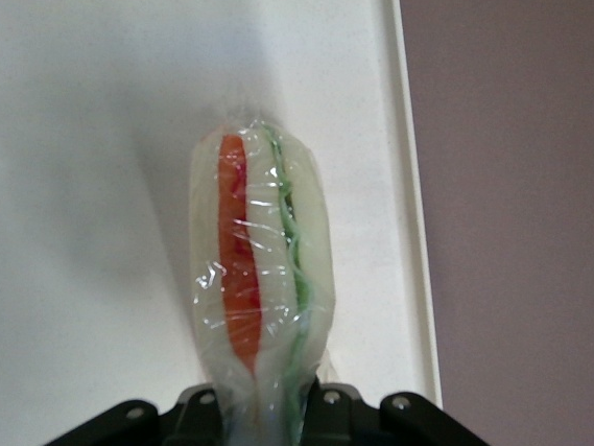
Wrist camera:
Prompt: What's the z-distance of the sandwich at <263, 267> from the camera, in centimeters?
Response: 13.6 centimeters

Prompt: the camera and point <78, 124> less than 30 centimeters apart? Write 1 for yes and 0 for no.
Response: 1

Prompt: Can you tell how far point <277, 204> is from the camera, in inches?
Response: 5.8 inches

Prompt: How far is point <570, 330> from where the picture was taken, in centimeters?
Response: 22.9 centimeters

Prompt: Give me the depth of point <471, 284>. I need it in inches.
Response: 8.6 inches

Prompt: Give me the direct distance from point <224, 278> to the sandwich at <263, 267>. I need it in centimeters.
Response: 1.3 centimeters

